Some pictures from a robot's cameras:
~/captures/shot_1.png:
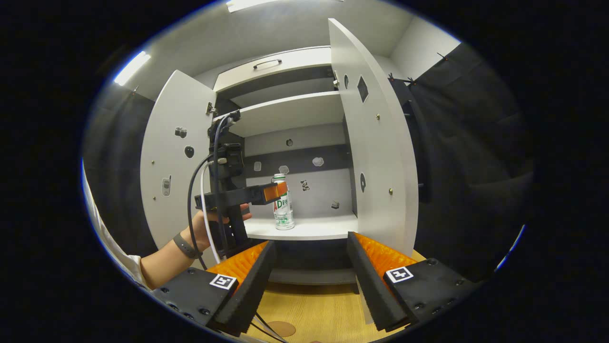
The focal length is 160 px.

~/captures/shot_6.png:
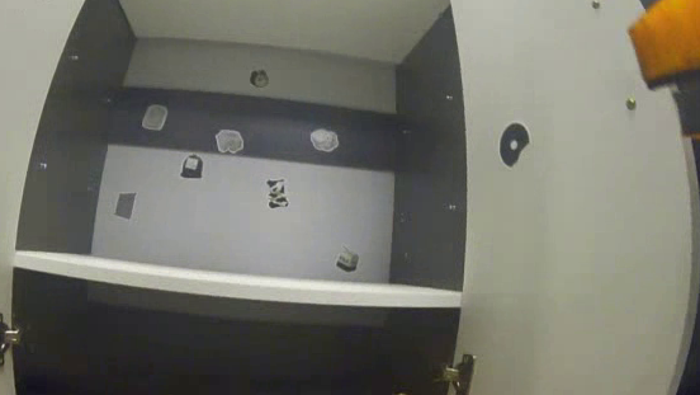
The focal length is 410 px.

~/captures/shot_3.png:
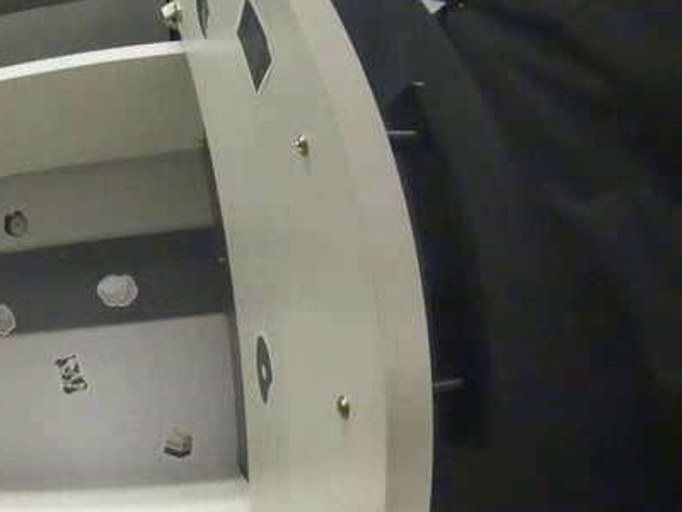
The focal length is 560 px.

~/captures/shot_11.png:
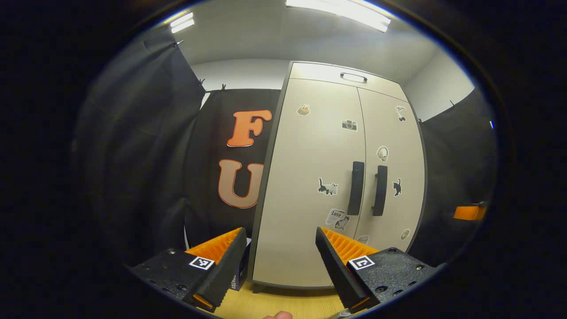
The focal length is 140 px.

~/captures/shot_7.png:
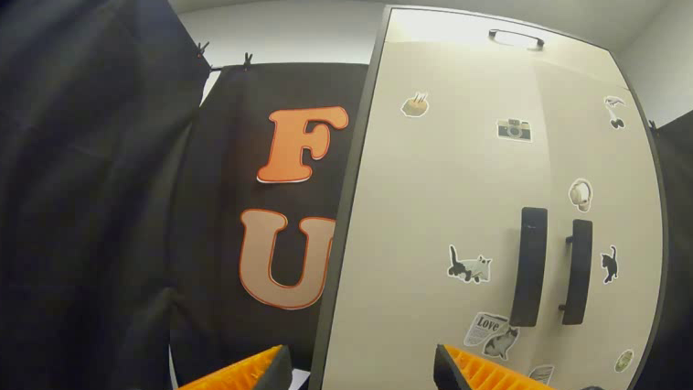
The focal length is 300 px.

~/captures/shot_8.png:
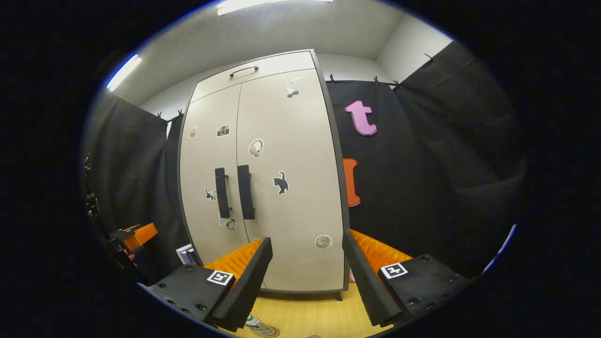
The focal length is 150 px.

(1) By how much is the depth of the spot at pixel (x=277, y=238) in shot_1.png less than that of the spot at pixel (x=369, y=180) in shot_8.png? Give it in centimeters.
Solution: 45.9
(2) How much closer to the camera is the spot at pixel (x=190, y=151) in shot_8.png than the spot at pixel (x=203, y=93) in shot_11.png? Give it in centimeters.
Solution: 62.0
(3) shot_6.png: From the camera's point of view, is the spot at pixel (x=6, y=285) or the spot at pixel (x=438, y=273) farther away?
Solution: spot at pixel (x=438, y=273)
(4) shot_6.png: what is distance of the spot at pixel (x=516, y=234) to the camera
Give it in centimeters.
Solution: 32.7
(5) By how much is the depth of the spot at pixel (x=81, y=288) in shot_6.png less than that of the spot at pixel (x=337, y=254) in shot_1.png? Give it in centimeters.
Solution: 9.1
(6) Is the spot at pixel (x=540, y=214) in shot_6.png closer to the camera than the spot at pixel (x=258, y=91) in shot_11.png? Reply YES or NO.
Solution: YES
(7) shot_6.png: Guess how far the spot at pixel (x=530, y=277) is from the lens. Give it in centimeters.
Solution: 29.9
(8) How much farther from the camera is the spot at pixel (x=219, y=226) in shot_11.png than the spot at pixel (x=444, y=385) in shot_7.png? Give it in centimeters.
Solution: 68.8
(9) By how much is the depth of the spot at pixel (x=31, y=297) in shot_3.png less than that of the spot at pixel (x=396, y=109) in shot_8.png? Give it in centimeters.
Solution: 26.1
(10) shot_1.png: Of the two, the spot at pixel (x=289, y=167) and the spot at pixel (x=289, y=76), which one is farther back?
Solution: spot at pixel (x=289, y=167)
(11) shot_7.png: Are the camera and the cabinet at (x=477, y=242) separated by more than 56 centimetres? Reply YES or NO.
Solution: NO
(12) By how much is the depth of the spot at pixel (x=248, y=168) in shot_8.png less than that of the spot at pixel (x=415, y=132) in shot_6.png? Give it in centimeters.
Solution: 23.8
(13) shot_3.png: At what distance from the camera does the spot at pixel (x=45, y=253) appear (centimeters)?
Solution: 61.4
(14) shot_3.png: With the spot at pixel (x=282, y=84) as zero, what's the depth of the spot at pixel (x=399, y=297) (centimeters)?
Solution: -4.8
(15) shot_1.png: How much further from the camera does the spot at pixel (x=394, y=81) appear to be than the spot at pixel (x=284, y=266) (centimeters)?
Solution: 38.4
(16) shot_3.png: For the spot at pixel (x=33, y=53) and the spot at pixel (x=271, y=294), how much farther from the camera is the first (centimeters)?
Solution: 30.3
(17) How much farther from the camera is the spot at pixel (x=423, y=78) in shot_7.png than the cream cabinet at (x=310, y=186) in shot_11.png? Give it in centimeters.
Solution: 5.3
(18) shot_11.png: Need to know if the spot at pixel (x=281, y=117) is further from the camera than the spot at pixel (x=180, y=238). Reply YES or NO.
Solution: NO
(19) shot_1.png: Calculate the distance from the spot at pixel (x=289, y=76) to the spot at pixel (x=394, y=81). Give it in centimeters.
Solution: 101.5
